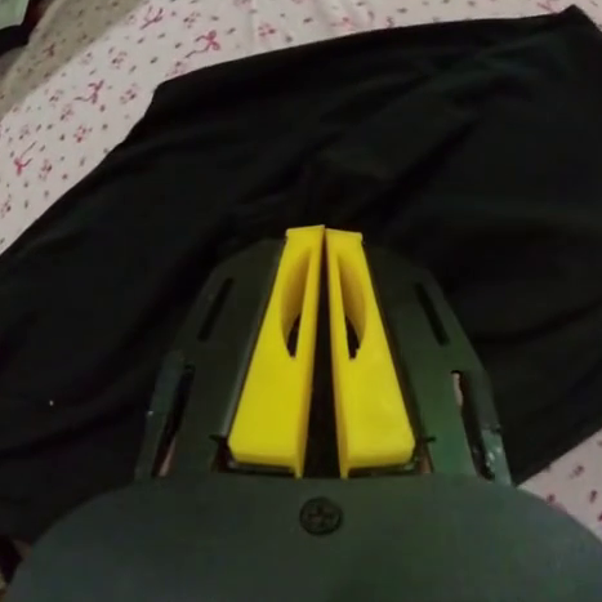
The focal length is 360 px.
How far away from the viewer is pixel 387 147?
0.220 metres

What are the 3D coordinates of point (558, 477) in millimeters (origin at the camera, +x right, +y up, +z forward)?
(165, -125, 191)

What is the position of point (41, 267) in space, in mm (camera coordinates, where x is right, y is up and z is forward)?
(-219, 19, 264)

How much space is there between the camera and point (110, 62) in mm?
296

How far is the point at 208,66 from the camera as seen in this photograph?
24.4 centimetres

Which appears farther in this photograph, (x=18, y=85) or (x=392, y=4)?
(x=18, y=85)

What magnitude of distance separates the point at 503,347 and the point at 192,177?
23.7 centimetres

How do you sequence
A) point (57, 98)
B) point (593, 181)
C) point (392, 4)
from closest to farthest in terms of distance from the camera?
point (593, 181) < point (392, 4) < point (57, 98)

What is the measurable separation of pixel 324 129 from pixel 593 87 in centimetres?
22.5

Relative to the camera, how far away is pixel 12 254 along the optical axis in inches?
10.83

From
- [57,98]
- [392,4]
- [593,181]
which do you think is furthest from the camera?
[57,98]

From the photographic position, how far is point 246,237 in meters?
0.235

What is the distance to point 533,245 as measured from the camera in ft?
0.646

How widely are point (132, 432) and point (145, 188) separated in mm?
176

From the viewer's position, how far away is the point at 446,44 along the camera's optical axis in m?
0.218

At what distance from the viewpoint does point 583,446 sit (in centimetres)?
18.9

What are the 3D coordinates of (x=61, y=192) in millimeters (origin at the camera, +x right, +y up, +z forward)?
(-224, 90, 286)

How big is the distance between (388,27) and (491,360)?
256 mm

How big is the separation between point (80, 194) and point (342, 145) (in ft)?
0.720

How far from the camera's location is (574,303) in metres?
0.189

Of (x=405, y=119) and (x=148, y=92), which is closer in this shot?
(x=405, y=119)

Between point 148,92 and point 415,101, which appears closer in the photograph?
point 415,101

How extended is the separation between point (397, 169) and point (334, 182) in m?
0.042
